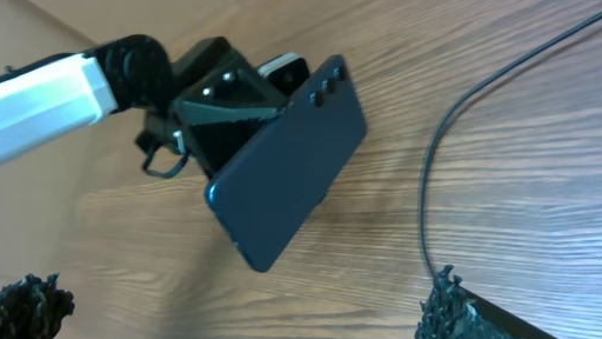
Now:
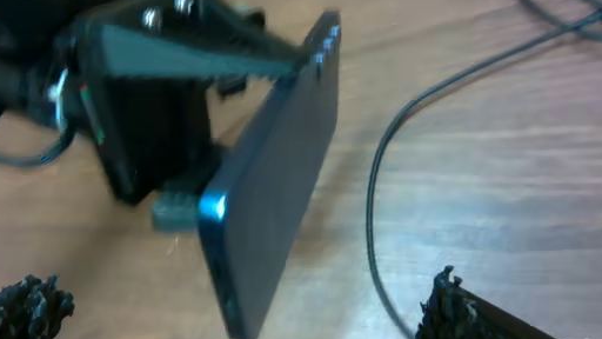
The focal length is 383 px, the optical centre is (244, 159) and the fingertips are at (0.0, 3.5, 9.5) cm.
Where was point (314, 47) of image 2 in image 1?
[308, 90]
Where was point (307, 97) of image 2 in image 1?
[308, 120]
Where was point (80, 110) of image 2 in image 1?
[187, 139]
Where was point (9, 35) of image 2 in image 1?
[153, 105]
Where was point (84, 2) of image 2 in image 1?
[197, 71]
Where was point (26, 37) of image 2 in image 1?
[160, 105]
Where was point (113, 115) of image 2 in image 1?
[199, 146]
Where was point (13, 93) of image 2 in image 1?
[161, 135]
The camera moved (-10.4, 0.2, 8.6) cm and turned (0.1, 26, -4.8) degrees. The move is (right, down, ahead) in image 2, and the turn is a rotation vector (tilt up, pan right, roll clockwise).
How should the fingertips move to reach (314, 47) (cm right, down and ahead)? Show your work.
Match in image 1: (308, 90)
Lens distortion: small
Corrected for the turn = (308, 90) rotated by (-0.1, -26, 4.8) degrees = (137, 87)
Disparity in x = 137 - 314 = -177 px
Pixels from centre = 137 - 244 = -107 px
Depth = (focal length · move right - pixels from centre · move ahead) / disparity = (383 · (-10.4) - (-107) · 8.6) / (-177) = (-3983.2 - (-920.2)) / (-177) = -3063 / (-177) = 17.3 cm
Right of the camera = (x - centre x) · depth / focal length = (314 - 244) · 17.3 / 383 = 3.2 cm
Down from the camera = (y - centre y) · depth / focal length = (47 - 159) · 17.3 / 383 = -5.1 cm
From the fingertips = (right, down, depth) - fingertips = (3.2, -5.1, 17.3) - (0.0, 3.5, 9.5) = (3.2, -8.6, 7.8) cm
Would the fingertips close on that exact spot? no
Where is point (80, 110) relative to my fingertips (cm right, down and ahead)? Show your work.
Match in image 1: (187, 139)
Lens distortion: small
Corrected for the turn = (187, 139) rotated by (-0.1, -26, 4.8) degrees = (-16, 122)
Disparity in x = -16 - 80 = -96 px
Pixels from centre = -16 - 244 = -260 px
Depth = (focal length · move right - pixels from centre · move ahead) / disparity = (383 · (-10.4) - (-260) · 8.6) / (-96) = (-3983.2 - (-2236)) / (-96) = -1747.2 / (-96) = 18.2 cm
Right of the camera = (x - centre x) · depth / focal length = (80 - 244) · 18.2 / 383 = -7.8 cm
Down from the camera = (y - centre y) · depth / focal length = (110 - 159) · 18.2 / 383 = -2.3 cm
From the fingertips = (right, down, depth) - fingertips = (-7.8, -2.3, 18.2) - (0.0, 3.5, 9.5) = (-7.8, -5.8, 8.7) cm
Would the fingertips close on that exact spot? no
